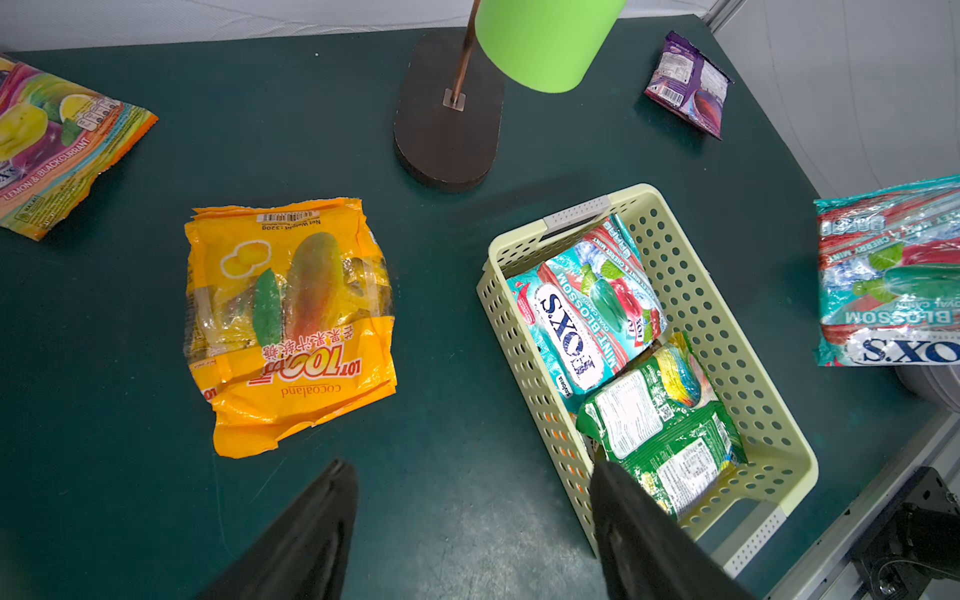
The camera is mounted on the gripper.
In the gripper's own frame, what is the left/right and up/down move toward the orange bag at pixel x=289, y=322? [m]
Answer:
Move 0.142 metres left and 0.049 metres down.
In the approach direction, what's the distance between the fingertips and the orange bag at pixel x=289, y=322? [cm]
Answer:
Approx. 15.8 centimetres.
